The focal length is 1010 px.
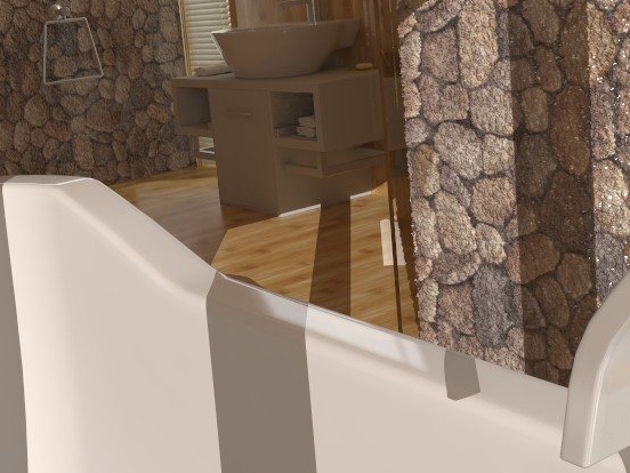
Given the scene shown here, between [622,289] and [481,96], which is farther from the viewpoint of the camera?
[481,96]

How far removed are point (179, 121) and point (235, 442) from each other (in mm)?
3673

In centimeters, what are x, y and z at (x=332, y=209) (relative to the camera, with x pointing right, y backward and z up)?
(7, -430, 11)

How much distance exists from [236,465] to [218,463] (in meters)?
0.04

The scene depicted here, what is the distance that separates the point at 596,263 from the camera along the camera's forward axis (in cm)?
205

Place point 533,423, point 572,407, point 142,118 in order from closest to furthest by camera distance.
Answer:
point 572,407 → point 533,423 → point 142,118

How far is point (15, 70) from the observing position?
193 inches

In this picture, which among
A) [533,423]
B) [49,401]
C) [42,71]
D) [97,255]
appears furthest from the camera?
[42,71]

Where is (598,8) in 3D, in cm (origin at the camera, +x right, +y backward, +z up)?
(53, -191, 43)

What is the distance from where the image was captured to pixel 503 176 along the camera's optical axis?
2192 millimetres

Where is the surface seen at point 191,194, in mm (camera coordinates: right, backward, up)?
(-602, -4885, 202)

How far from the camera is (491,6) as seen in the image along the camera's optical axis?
2109 millimetres

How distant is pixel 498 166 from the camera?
2.20 metres

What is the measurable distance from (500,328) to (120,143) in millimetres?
3424

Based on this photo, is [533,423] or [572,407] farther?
[533,423]

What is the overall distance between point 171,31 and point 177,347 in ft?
14.3

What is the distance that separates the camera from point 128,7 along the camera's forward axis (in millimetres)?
5239

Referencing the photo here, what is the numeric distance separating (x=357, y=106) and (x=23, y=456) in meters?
2.60

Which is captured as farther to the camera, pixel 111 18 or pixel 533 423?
pixel 111 18

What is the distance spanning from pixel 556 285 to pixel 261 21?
10.1 feet

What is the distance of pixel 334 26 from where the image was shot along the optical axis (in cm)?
419

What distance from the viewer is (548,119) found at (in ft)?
6.76

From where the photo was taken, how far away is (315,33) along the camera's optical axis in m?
4.14
